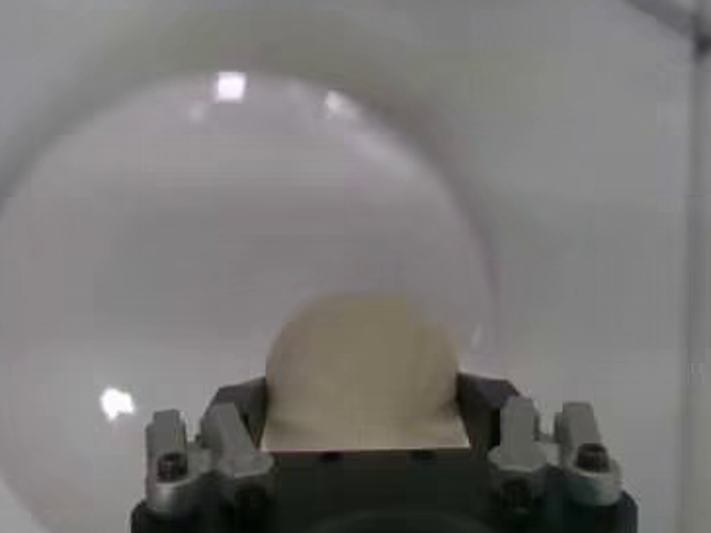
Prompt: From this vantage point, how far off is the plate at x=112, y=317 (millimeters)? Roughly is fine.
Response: 396 millimetres

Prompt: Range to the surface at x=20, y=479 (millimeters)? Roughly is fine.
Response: 381 millimetres

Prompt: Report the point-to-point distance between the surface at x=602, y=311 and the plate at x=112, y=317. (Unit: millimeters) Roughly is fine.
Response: 329 millimetres

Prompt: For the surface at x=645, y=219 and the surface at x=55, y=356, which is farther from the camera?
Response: the surface at x=645, y=219

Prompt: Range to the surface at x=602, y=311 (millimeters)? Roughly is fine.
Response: 454 millimetres

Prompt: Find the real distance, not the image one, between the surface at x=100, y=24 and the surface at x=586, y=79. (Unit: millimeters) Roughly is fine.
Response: 332 millimetres

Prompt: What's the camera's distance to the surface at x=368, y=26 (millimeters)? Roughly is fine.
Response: 431 millimetres

